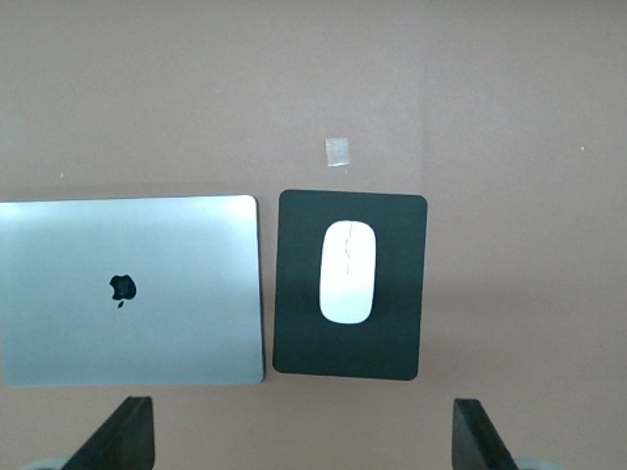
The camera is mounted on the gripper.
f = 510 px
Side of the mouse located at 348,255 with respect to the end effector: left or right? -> Right.
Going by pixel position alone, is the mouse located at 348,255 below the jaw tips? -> No.
